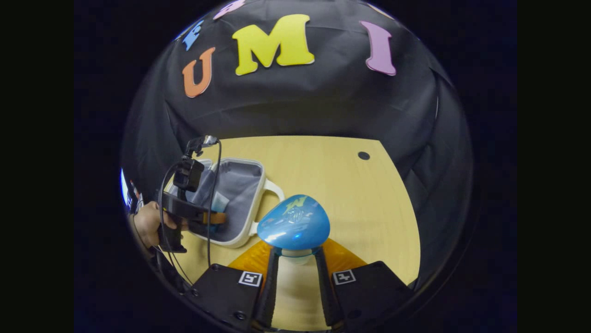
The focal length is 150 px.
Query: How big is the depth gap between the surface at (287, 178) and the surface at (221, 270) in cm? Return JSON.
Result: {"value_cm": 44.2}
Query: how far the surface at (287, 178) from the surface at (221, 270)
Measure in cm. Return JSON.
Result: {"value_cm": 44.8}
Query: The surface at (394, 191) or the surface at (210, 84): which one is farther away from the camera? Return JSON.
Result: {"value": "surface at (210, 84)"}
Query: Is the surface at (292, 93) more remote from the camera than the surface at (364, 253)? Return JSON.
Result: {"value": true}
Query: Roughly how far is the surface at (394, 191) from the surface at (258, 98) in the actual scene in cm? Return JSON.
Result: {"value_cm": 70.2}
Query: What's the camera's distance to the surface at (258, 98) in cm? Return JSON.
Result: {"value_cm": 59.0}
